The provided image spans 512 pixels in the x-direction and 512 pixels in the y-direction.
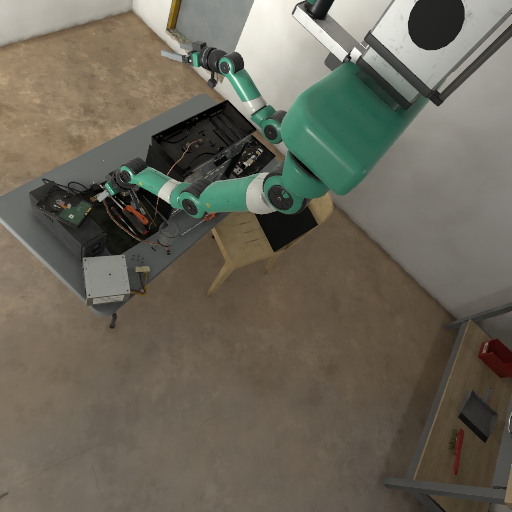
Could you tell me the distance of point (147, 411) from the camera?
6.280 ft

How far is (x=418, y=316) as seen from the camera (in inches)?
116.64

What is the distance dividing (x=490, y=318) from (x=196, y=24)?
10.821 ft

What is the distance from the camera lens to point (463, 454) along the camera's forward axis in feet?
7.465

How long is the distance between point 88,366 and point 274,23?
2.434m

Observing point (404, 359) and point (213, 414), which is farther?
point (404, 359)

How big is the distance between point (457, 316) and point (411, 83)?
9.650 feet

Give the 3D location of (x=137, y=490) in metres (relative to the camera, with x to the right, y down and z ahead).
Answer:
(-0.563, 1.113, 1.756)

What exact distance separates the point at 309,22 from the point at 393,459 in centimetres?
250.6

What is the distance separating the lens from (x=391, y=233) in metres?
2.977

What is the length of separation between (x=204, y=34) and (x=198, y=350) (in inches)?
97.09

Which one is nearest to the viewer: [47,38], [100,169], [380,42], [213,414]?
[380,42]

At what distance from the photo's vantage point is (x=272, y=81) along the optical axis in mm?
2779

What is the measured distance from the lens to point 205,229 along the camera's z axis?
1.643 m

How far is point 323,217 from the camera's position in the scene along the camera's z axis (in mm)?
1986

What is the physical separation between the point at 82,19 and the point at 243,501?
136.13 inches

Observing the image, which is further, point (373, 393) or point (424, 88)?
point (373, 393)

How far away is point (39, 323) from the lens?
189.0 cm

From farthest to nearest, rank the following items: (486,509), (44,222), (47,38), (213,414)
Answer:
(47,38) → (486,509) → (213,414) → (44,222)

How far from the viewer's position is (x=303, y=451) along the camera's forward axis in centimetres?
214.4

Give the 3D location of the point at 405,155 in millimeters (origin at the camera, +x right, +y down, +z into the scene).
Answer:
(1021, -686, 2526)

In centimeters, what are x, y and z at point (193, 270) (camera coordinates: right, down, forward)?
(-39.8, 9.2, 235.5)

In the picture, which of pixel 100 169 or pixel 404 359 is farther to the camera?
pixel 404 359
